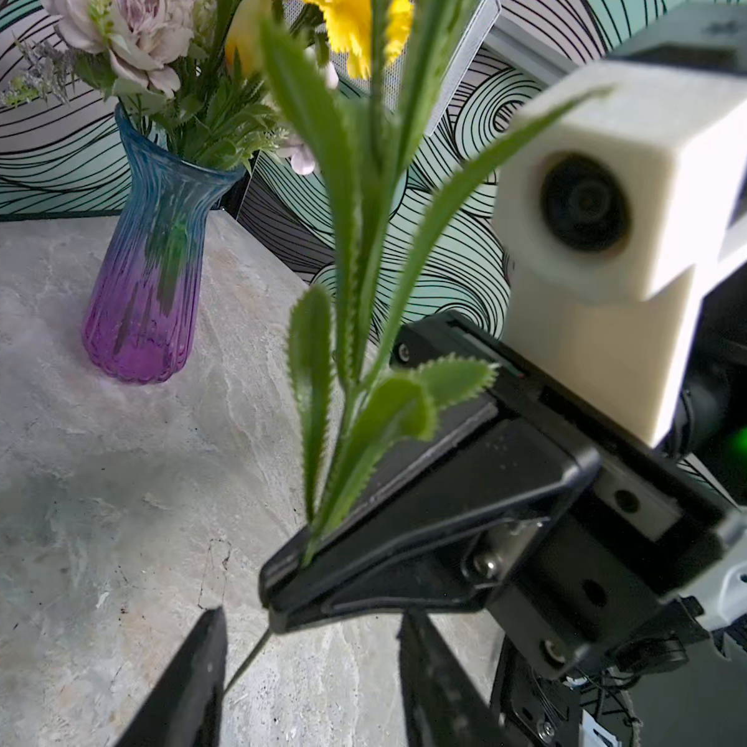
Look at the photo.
Prompt: In the camera image, if the gripper moves a little to the left, is it moving toward or away from the purple vase?
Response: Toward.

Prompt: If the purple vase were moved to the opposite side of the gripper, would it then be to the right of the gripper from the camera's view?
Response: Yes.

